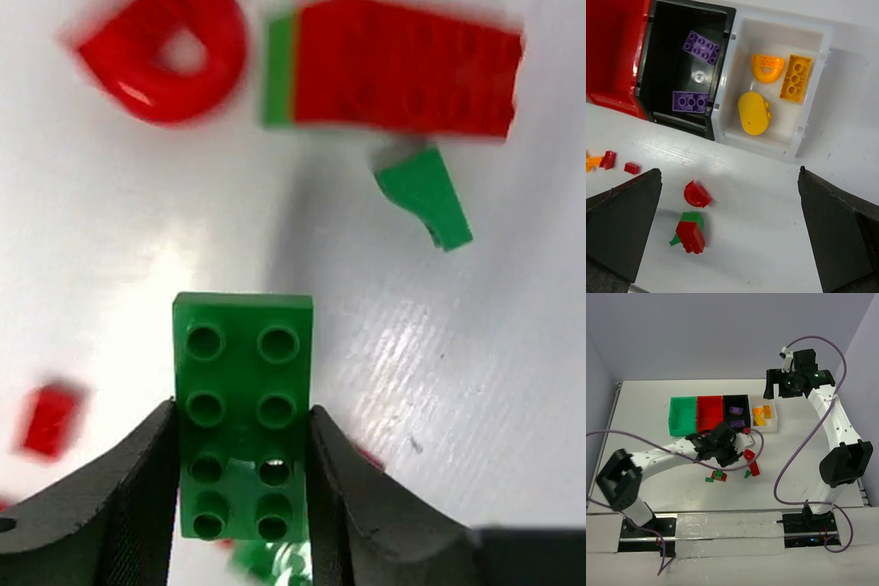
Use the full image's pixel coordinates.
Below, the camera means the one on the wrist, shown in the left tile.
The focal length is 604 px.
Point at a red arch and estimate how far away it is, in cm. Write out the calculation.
Location: (161, 50)
Edge pixels: (115, 99), (238, 1)
Apparent size = sqrt((238 - 115)^2 + (99 - 1)^2) = 157 px
Physical size: about 4.7 cm
Distance from the camera = focal length * physical size / apparent size = 604 * 4.7 / 157 = 18.1 cm
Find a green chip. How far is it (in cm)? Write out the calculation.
Location: (428, 195)
Edge pixels: (405, 160), (448, 251)
Apparent size = sqrt((448 - 405)^2 + (251 - 160)^2) = 101 px
Physical size: about 3.1 cm
Distance from the camera = focal length * physical size / apparent size = 604 * 3.1 / 101 = 18.5 cm
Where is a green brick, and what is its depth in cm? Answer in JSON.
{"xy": [243, 357], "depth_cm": 13.6}
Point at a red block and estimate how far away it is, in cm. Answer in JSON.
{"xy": [405, 76], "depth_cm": 15.4}
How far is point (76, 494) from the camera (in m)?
0.089
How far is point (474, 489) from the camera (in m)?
0.224
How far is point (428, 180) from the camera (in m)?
0.183
